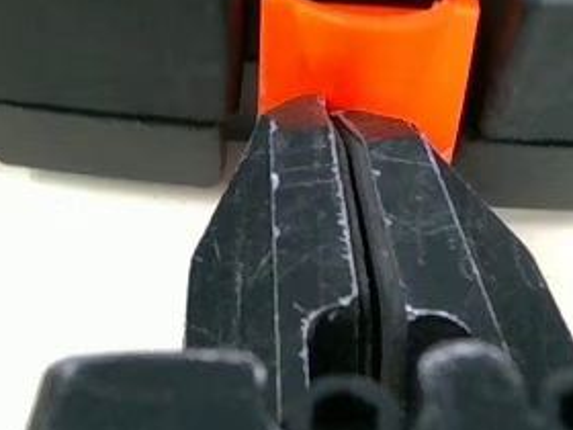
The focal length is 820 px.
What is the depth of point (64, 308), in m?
0.130
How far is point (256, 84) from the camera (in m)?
0.118
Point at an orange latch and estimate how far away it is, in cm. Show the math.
Position in the image: (365, 52)
Edge pixels: (258, 55), (472, 67)
Size in the image = sqrt((472 - 258)^2 + (67 - 55)^2) = 214 px
Actual size ≈ 2.7 cm
Distance from the camera = focal length * actual size / size in the image = 820 * 2.7 / 214 = 10.3 cm
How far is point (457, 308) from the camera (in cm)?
6.2
